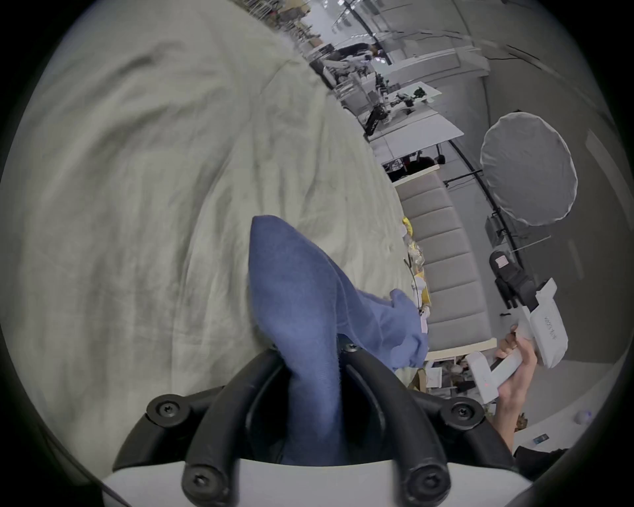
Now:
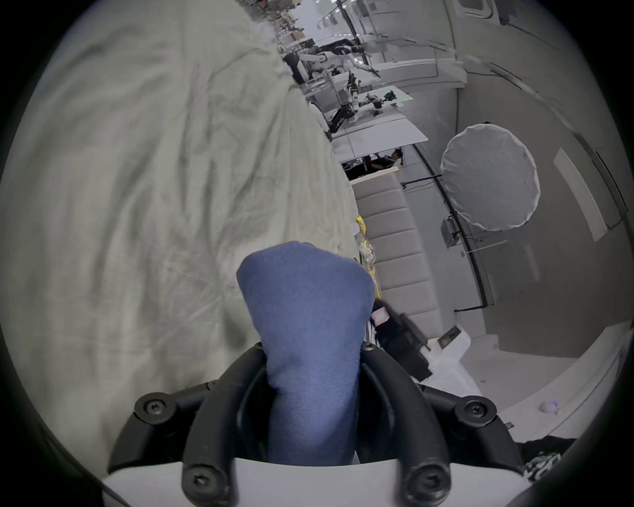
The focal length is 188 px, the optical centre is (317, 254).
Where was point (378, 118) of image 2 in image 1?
[411, 117]
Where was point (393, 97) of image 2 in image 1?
[423, 93]
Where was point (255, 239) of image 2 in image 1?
[323, 238]
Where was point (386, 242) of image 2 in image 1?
[434, 243]
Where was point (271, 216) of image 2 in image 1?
[334, 218]
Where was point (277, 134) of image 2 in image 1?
[327, 140]
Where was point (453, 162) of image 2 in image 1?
[491, 155]
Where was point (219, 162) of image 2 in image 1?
[286, 168]
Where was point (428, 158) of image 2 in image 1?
[466, 153]
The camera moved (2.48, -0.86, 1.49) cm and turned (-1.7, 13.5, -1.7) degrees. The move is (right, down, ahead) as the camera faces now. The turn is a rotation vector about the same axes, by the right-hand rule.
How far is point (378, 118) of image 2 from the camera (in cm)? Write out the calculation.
In image 1: (411, 117)
Lens distortion: too large to triangulate
Depth by eye ≈ 297.9 cm
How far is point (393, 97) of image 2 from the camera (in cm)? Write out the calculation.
In image 1: (423, 93)
Lens distortion: too large to triangulate
Depth by eye ≈ 202.5 cm
